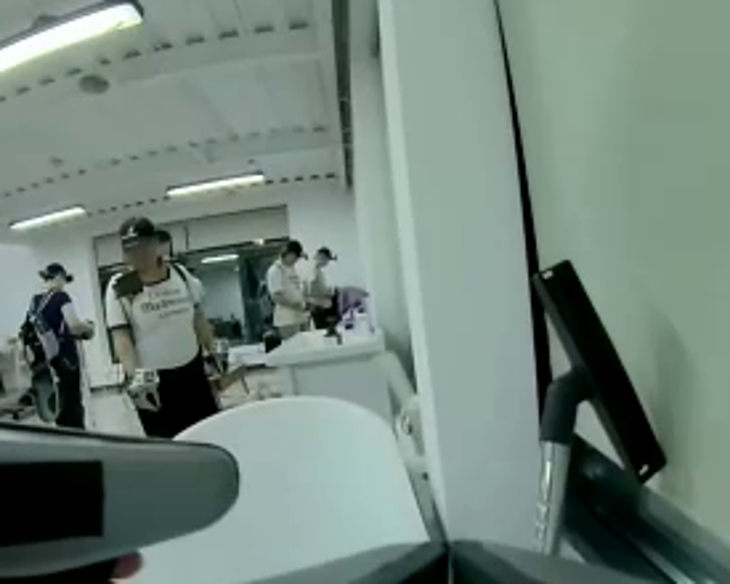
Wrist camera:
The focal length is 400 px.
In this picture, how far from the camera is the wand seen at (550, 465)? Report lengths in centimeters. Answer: Looking through the camera, the wand seen at (550, 465) is about 36.5 centimeters away.
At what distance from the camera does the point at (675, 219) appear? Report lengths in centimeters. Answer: Along the camera's viewing axis, the point at (675, 219) is 31.0 centimeters out.
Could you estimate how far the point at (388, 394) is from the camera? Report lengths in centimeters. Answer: In camera coordinates, the point at (388, 394) has a depth of 172.0 centimeters.
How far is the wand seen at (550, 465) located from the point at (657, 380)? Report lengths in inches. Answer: Measured in 3D, the distance from the wand seen at (550, 465) to the point at (657, 380) is 6.0 inches.
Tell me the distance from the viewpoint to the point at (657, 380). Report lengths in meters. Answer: Along the camera's viewing axis, the point at (657, 380) is 0.354 meters out.
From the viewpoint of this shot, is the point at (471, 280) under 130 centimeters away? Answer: Yes
